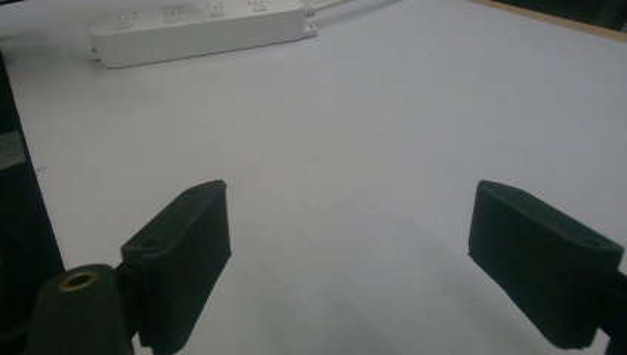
Comparing the point at column 184, row 212 and the point at column 286, row 237, the more distant object is the point at column 286, row 237.
Between the point at column 218, row 335 and the point at column 129, row 25, the one lying at greater depth is the point at column 129, row 25.
The z-distance from the camera to the point at column 116, row 207 is 17.6 cm.
The depth of the point at column 546, row 111 minus the depth of the point at column 503, row 295 comes out to 10.4 cm.
